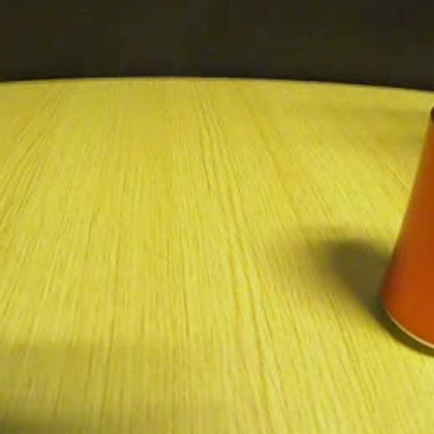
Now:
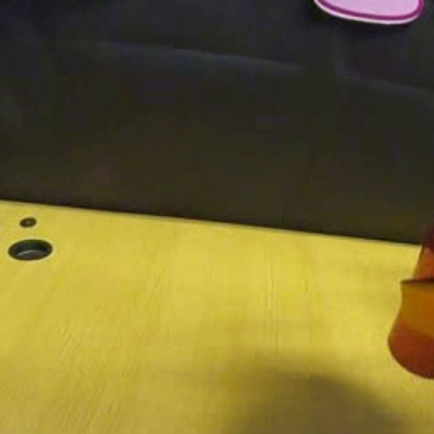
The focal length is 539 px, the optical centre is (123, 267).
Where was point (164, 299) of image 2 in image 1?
[44, 175]
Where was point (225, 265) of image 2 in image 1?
[138, 126]
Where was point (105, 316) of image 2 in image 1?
out of view
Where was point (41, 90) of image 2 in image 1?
out of view
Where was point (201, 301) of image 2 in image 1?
[105, 171]
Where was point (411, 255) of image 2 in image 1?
[410, 100]
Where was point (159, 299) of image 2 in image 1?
[36, 176]
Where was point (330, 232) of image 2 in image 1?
[282, 79]
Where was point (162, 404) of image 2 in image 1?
[40, 341]
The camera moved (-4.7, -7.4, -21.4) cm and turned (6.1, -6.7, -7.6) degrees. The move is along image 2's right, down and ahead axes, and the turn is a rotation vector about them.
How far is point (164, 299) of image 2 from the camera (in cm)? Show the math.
In image 1: (44, 175)
Lens distortion: too large to triangulate
Estimated depth ≈ 56.5 cm
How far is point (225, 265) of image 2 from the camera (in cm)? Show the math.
In image 1: (138, 126)
Lens distortion: too large to triangulate
Estimated depth ≈ 62.8 cm
